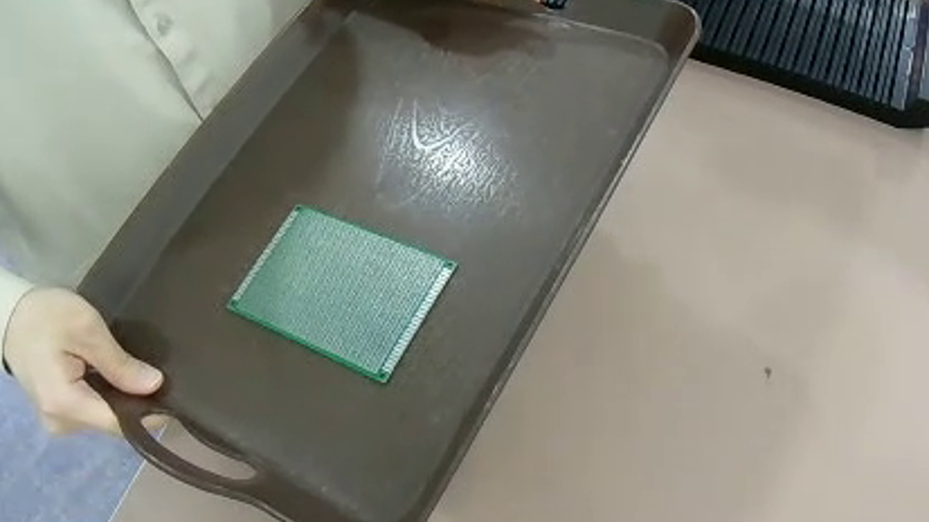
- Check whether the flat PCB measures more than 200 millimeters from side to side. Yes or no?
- no
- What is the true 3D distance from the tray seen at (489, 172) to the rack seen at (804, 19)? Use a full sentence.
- As the crow flies, the tray to the rack is 419 millimeters.
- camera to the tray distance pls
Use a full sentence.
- The estimated depth of the tray from the camera is 503 millimeters.
